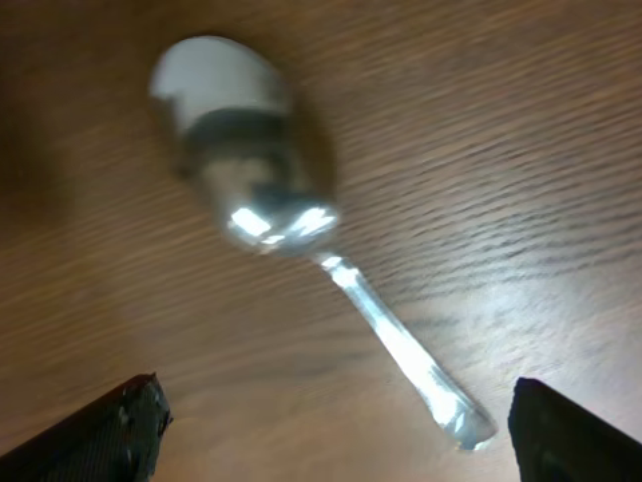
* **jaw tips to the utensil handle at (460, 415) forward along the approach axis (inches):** 2.5
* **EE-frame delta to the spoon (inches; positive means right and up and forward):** [-1.3, 2.3, 2.2]
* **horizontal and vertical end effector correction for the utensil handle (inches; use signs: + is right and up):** [2.1, -2.9]
